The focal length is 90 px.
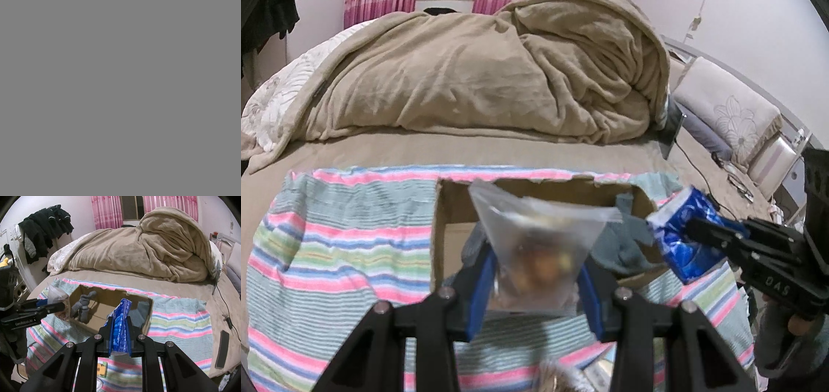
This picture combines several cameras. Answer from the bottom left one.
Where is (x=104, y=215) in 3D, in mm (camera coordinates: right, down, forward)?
(-433, -2318, 1986)

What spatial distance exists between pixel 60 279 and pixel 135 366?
1.684 feet

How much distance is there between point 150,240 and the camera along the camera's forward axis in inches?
15.49

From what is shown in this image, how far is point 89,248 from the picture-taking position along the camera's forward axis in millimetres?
538

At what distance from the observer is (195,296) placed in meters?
0.346

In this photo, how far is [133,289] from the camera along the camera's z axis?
1.157ft

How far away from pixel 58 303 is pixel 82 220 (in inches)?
108.30

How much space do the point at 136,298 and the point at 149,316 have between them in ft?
0.219

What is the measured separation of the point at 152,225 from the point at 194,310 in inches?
17.21

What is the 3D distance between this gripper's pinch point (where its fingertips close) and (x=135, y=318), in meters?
0.089

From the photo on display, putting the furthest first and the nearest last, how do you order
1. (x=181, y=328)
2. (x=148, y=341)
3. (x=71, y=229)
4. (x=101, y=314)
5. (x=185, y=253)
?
(x=71, y=229)
(x=185, y=253)
(x=101, y=314)
(x=181, y=328)
(x=148, y=341)

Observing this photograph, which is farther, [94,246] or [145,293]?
[94,246]

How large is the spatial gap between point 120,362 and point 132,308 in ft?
0.506

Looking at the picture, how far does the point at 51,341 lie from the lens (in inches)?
8.70

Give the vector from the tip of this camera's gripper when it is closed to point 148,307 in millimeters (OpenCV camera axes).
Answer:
(75, -3, 103)

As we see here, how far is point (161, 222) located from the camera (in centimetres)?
30.8

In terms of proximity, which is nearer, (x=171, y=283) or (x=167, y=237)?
(x=167, y=237)

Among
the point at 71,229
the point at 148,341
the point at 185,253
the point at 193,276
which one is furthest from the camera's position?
the point at 71,229

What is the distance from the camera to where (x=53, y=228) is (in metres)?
0.953

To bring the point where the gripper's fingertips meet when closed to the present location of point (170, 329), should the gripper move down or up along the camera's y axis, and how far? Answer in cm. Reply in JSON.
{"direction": "down", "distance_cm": 6.0}

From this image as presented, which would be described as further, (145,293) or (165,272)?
(165,272)

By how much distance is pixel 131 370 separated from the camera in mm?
167

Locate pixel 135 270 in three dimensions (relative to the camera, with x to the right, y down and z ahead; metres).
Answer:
(0.083, -0.127, 0.467)

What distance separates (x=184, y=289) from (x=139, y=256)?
11.29 inches

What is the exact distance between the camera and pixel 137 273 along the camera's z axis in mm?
482

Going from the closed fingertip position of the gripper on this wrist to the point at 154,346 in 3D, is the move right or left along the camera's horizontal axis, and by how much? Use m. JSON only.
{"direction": "right", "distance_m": 0.025}

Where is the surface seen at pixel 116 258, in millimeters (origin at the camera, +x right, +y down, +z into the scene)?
(-15, -193, 467)
